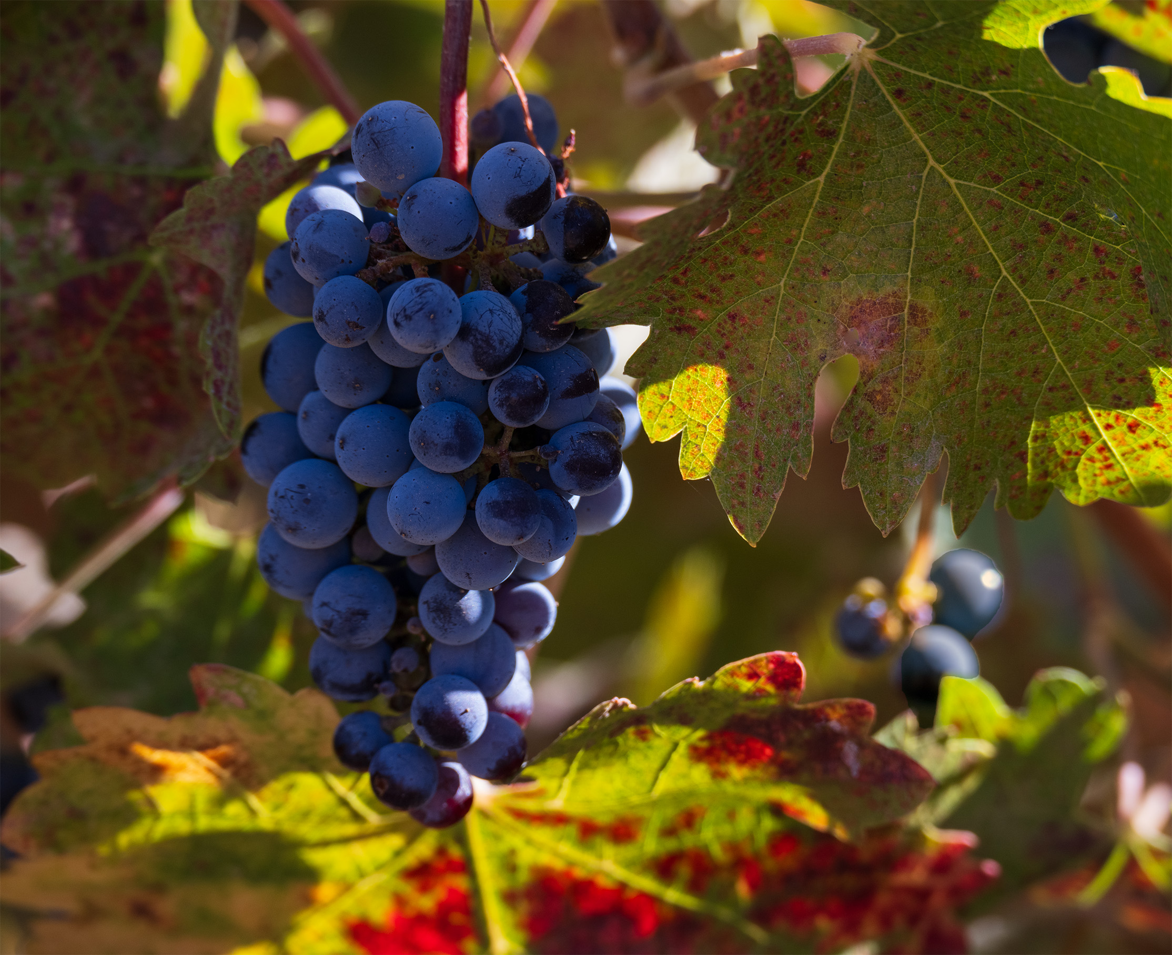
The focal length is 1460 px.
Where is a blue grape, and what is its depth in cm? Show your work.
Position in the image: (396, 145)
Edges: (386, 102), (406, 189)
Span in pixels = sqrt((406 - 386)**2 + (189 - 102)**2) = 89 px
Real span ~ 1.4 cm
Distance = focal length * real span / span in pixels = 1460 * 1.4 / 89 = 23.0 cm
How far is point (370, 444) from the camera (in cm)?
24.4
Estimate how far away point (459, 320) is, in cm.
23.4
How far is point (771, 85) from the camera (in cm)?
24.3
